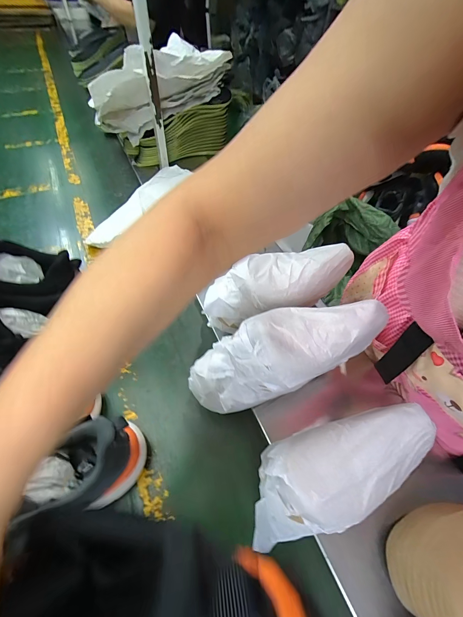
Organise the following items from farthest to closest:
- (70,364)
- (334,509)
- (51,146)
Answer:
1. (51,146)
2. (334,509)
3. (70,364)

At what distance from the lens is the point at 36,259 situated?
51.9cm

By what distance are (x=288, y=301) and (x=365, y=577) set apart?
35.7cm

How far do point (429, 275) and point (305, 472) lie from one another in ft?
0.788

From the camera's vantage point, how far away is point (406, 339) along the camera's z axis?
0.361 m

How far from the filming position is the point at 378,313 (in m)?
0.364

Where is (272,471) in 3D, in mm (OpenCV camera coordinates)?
(48, 188, 314)

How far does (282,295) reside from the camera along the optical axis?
0.412m

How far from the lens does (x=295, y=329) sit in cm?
33.3

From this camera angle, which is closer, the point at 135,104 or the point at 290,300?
the point at 290,300

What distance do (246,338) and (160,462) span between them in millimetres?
240

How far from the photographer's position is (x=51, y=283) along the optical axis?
467 mm

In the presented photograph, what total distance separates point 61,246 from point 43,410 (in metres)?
0.665

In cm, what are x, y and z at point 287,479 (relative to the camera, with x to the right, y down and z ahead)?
(6.3, 19.0, 30.3)

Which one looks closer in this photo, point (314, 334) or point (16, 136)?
point (314, 334)

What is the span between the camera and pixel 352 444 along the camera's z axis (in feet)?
1.062

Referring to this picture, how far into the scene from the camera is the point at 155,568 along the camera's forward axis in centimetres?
15.8

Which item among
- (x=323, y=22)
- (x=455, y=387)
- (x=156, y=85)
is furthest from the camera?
(x=323, y=22)

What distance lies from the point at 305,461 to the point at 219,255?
257 millimetres

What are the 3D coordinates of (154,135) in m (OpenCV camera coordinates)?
(-0.222, -0.498, 0.788)

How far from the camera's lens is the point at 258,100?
2.356 m

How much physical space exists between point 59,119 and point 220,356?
1.335m

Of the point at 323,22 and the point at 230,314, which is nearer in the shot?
the point at 230,314
